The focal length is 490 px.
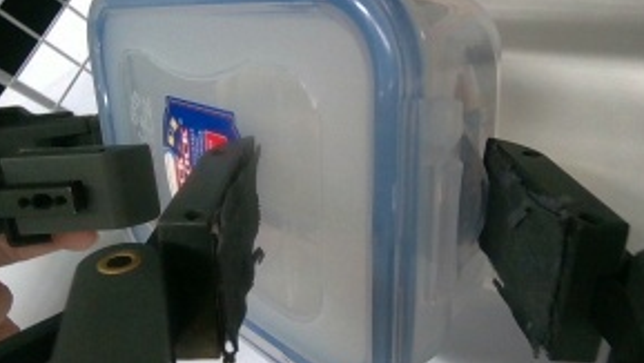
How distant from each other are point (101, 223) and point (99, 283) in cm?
8.1

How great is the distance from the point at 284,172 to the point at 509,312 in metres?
0.093

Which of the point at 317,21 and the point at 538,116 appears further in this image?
the point at 538,116

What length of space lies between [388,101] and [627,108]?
10.6 cm

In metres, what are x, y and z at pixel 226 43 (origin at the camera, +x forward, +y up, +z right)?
(0.105, 0.030, -0.021)

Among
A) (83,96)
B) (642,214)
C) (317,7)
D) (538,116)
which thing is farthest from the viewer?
(83,96)

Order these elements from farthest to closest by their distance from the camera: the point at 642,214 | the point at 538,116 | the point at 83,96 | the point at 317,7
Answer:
the point at 83,96 > the point at 538,116 > the point at 642,214 > the point at 317,7

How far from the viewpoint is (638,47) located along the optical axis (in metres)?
0.147

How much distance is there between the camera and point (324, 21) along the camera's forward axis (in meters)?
0.080

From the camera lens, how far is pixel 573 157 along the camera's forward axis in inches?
5.70

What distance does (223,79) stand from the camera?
110 mm

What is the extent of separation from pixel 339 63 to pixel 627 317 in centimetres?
5.5

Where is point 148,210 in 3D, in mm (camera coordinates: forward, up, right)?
(136, -8, -49)

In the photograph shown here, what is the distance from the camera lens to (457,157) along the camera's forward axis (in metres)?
0.088

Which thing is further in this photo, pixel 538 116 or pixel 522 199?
pixel 538 116

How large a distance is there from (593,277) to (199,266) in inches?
2.29

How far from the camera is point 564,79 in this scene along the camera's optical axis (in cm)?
15.6

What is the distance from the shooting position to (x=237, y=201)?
85 mm

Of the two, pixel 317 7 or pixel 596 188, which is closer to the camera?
pixel 317 7

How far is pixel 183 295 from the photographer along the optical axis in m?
0.072

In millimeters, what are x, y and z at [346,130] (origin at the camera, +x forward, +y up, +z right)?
(82, 9, 4)

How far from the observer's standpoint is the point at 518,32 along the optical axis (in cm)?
17.3

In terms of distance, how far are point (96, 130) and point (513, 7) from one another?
167 millimetres
